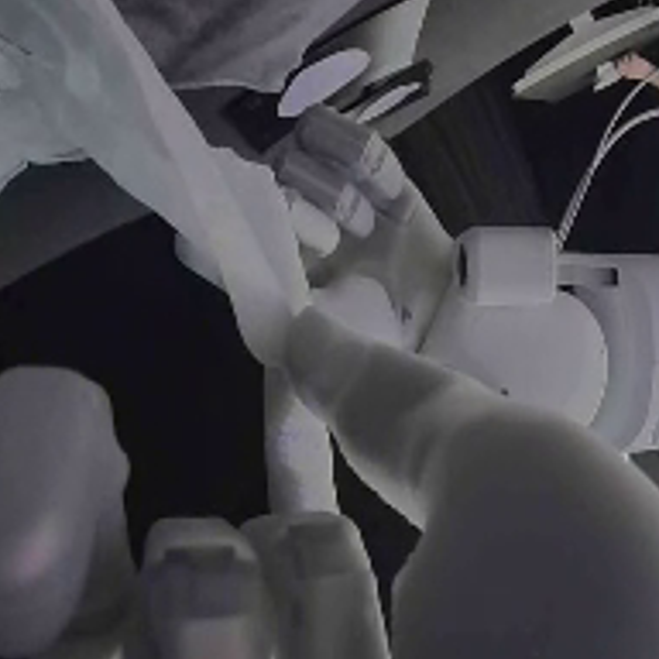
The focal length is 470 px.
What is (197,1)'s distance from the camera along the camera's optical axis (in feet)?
0.688

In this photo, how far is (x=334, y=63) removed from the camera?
373mm

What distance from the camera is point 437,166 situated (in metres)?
1.730

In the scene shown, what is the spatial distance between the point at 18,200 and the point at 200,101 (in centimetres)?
13.0

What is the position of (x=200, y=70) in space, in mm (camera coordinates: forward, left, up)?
(268, 78, 127)

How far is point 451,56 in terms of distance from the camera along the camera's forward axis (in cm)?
51.3

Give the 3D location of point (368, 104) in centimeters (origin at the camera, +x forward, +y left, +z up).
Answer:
(52.9, -4.1, 21.1)

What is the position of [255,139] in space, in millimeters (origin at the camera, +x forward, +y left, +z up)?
(437, 71, 146)

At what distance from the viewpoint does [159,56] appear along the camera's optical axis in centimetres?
23.0

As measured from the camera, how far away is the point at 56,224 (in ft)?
1.048

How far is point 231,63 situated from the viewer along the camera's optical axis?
0.937 feet

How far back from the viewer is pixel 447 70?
56.1 centimetres

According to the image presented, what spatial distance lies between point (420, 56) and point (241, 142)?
0.202 m

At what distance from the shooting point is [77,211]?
1.076 ft
